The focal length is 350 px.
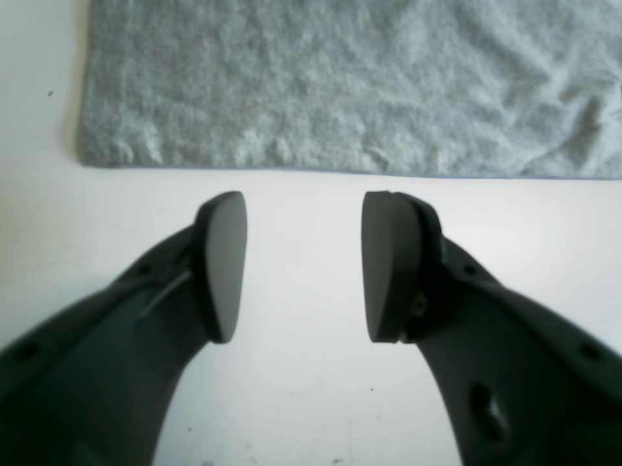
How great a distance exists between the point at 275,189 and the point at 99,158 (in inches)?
2.56

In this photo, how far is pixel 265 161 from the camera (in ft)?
0.448

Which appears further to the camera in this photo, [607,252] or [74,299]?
[607,252]

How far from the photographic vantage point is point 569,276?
0.466 ft

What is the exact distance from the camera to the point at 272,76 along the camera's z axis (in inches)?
5.74

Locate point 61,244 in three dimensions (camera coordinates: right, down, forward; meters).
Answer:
(-0.088, 0.004, 0.124)

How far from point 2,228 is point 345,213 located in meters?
0.122

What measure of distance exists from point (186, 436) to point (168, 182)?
0.089 m

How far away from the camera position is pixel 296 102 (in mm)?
144

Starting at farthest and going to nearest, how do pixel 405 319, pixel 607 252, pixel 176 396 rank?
pixel 607 252 → pixel 176 396 → pixel 405 319

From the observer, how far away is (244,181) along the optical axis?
0.446ft

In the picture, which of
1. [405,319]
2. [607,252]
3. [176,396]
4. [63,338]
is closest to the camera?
[63,338]

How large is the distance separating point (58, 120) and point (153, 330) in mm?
106

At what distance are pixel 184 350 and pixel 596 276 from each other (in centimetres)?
16.0

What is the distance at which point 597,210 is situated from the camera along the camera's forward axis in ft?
0.490

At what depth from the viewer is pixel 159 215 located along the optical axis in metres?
0.130

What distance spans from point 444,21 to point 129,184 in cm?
15.3

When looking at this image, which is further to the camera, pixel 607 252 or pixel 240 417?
pixel 607 252

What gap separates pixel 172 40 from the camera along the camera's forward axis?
14.4 centimetres

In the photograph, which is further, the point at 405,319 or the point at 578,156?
the point at 578,156

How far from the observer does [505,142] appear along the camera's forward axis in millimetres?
149

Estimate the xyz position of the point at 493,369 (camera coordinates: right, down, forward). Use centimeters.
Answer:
(3.4, 2.6, 6.5)

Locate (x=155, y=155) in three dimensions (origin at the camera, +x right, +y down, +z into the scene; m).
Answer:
(-0.058, -0.029, 0.132)
